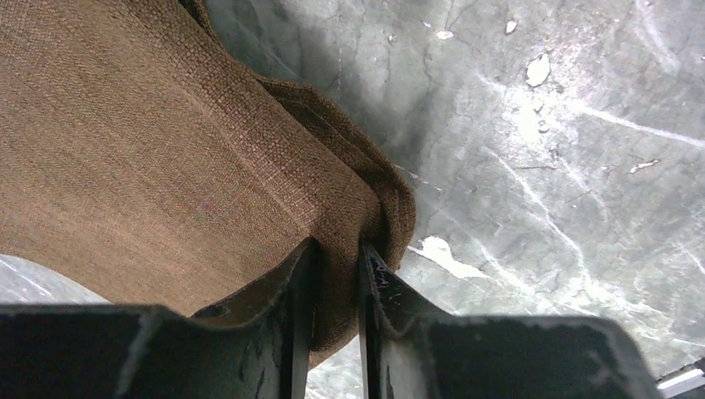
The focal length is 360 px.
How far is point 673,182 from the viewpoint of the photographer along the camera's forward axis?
0.366 feet

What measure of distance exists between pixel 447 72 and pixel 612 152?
57 millimetres

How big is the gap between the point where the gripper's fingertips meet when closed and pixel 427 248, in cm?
3.9

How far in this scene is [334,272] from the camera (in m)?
0.136

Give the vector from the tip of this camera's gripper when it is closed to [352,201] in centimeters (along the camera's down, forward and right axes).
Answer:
(-1.8, -2.5, 0.7)

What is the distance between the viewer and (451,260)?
0.156 meters

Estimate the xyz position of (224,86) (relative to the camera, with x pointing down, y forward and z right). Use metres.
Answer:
(-0.035, 0.108, -0.038)

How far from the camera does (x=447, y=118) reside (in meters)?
0.116

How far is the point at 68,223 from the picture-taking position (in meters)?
0.192

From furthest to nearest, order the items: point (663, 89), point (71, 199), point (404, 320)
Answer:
1. point (71, 199)
2. point (663, 89)
3. point (404, 320)

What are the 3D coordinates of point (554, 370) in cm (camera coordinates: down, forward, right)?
(1.5, 3.1, 1.8)

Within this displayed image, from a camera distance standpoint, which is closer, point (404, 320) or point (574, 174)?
point (404, 320)

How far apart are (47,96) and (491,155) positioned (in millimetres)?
171

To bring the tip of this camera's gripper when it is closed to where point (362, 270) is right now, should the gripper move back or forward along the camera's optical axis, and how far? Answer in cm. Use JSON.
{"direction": "back", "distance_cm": 3.5}

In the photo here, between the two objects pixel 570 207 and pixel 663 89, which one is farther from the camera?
pixel 570 207

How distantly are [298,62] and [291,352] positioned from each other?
87 millimetres

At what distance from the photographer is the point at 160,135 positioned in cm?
13.9

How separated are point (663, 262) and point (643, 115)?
6.3 cm

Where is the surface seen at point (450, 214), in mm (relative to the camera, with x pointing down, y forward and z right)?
(5, 141, 39)

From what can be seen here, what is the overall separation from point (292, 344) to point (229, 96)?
74mm

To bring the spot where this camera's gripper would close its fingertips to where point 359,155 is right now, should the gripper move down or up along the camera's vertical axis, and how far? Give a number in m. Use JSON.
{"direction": "up", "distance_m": 0.034}

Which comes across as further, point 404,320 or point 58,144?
point 58,144

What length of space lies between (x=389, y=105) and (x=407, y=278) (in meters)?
0.086

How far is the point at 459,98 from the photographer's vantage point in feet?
0.366

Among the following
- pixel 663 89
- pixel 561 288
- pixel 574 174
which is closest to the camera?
pixel 663 89

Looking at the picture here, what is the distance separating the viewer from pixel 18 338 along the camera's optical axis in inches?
1.27

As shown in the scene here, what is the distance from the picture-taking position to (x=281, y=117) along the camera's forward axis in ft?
0.375
